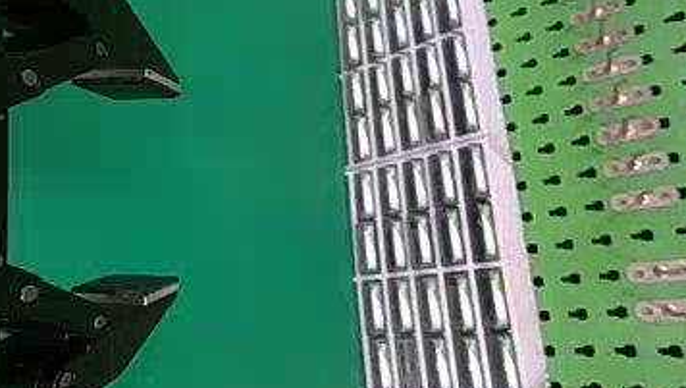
Range to pixel [332, 124] (cm)?
Close to 64.8 cm.
Range to pixel [332, 327] (cm)?
Close to 55.5 cm.
Range to pixel [405, 207] (cm)?
Close to 58.4 cm.
Range to pixel [428, 207] (cm)?
Close to 56.6 cm.
Range to pixel [532, 157] (cm)?
Close to 64.7 cm.
Range to pixel [380, 91] (cm)?
Close to 64.0 cm.
How far do you reckon pixel [332, 124] is from pixel [428, 207] (cm)?
The distance is about 20.1 cm.
